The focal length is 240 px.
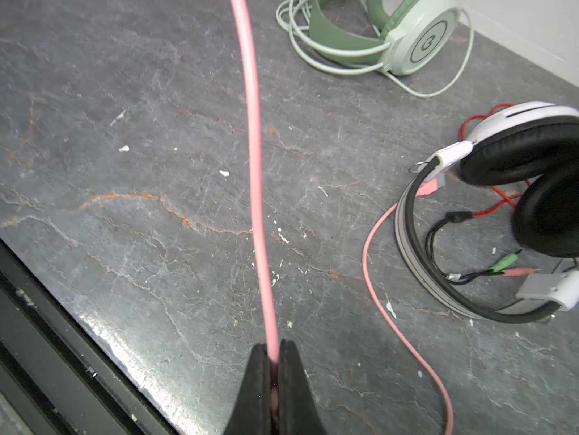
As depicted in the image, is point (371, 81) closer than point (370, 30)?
Yes

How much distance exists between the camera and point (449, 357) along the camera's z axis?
245 millimetres

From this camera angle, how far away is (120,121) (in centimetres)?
27.6

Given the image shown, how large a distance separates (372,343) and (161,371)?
190mm

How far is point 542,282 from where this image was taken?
25.2 cm

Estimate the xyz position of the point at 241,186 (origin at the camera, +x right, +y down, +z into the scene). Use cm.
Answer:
(-5.6, -3.3, 27.2)

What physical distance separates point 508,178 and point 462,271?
12.0 centimetres

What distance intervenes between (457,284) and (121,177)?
0.38m

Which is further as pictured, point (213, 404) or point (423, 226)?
point (423, 226)

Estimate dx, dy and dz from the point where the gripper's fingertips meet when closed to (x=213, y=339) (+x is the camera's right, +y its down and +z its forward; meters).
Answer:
(-0.061, 0.052, 0.119)

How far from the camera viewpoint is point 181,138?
28.2 centimetres

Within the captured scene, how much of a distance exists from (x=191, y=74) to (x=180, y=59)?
0.03 metres

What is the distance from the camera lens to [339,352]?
228mm

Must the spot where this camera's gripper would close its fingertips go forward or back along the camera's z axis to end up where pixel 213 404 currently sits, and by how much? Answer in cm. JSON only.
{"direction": "forward", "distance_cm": 10.2}

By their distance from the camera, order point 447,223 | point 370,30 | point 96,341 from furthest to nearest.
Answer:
point 370,30 > point 447,223 > point 96,341

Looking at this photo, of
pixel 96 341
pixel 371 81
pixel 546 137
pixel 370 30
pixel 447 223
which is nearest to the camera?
pixel 96 341

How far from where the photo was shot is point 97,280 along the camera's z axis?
212mm

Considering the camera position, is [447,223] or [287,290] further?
[447,223]

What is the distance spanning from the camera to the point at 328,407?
211 mm

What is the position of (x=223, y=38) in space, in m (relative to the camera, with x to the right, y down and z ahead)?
(-0.101, -0.251, 0.355)

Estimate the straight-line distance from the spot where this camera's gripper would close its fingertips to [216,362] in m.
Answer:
0.14

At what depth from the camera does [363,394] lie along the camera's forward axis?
0.22 metres

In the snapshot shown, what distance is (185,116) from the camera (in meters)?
0.29

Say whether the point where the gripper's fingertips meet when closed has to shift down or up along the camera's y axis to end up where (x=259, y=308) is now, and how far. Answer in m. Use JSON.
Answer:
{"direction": "down", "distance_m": 0.031}

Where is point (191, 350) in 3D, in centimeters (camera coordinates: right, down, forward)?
(-8.6, 10.8, 20.7)

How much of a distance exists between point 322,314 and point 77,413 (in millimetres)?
211

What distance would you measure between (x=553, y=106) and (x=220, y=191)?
1.092 ft
